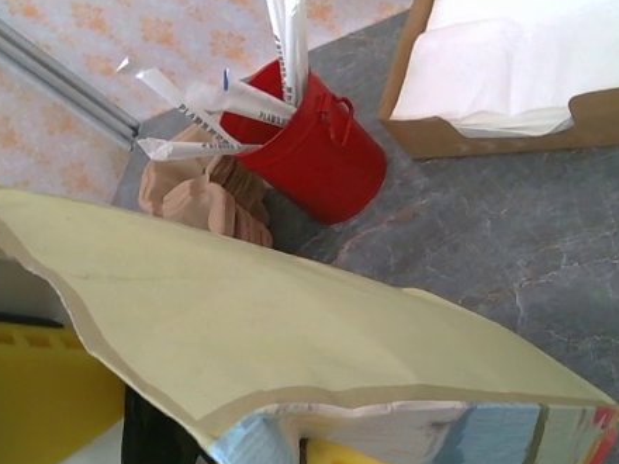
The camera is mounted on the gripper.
In this picture, how far from the camera is the napkin tray at (553,141)?
A. 0.176m
B. 0.081m
C. 0.382m
D. 0.832m
=> C
Compute the depth of pixel (348,82) in camera coordinates.
A. 0.287m
B. 0.587m
=> B
What is the distance between the camera and pixel (473,189)?
A. 0.421m
B. 0.924m
=> A
From the camera's point of view, is pixel (69,58) more than 0.6m away?
A. No
B. Yes
=> B
i need the depth for pixel (71,93)
A. 0.847m
B. 1.546m
C. 0.465m
D. 0.255m
=> A
camera to pixel (443,148) distance pls
A. 0.438m
B. 0.105m
C. 0.894m
D. 0.215m
=> A
